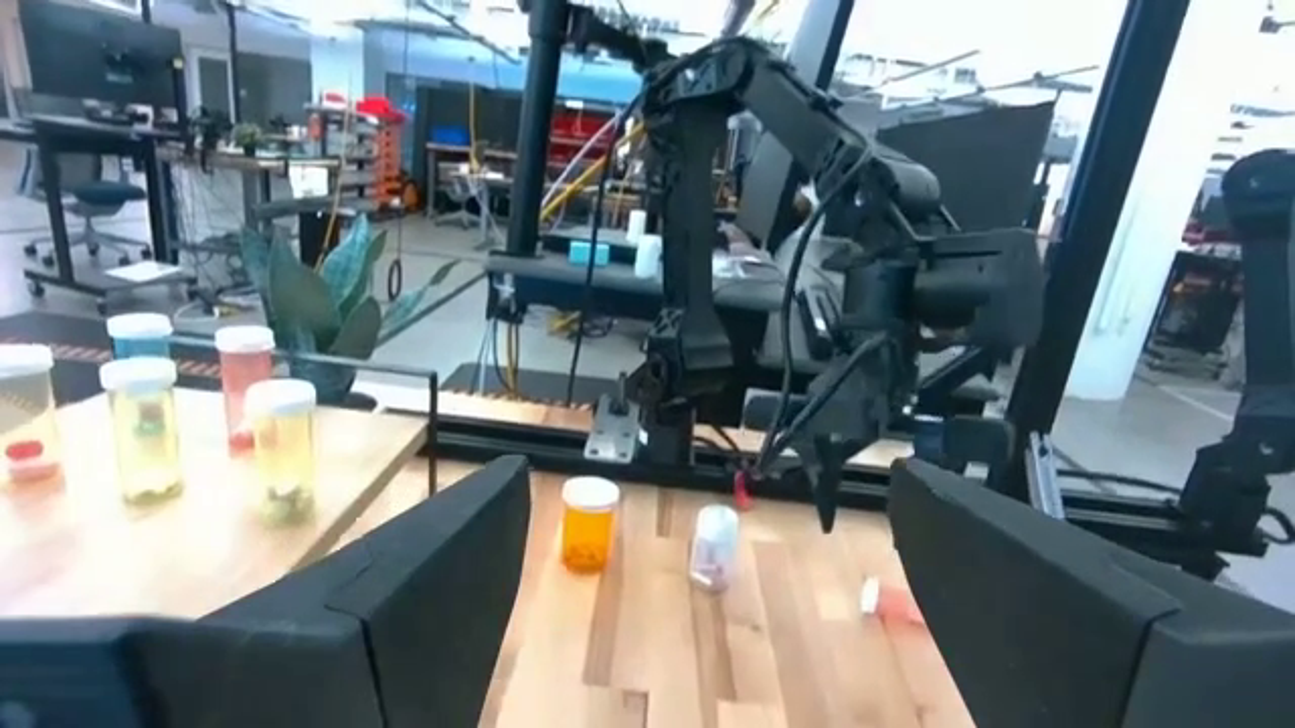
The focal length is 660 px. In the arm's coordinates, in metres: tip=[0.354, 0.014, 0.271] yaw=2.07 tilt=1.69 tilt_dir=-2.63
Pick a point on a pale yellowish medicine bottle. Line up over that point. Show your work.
Pale yellowish medicine bottle: at (276, 405)
Spot straight below the gripper: below the picture
Gap right in the picture ≈ -0.164 m
Gap up in the picture ≈ 0.161 m
Picture right, in the arm's axes = (cos(yaw), sin(yaw)) = (cos(2.07), sin(2.07)) = (-0.479, 0.878)
Picture up, in the arm's axes = (-sin(yaw), cos(yaw)) = (-0.878, -0.479)
Move = gap right · picture right + gap up · picture up = -0.164 · (-0.479, 0.878) + 0.161 · (-0.878, -0.479) = (-0.063, -0.221) m
Target = tip + move = (0.354, 0.014) + (-0.063, -0.221) = (0.291, -0.207) m
Distance to move = √((-0.063)² + (-0.221)²) = 0.230 m
Lined up before moving (within 0.02 m)? 0.230 ≥ 0.02, so no
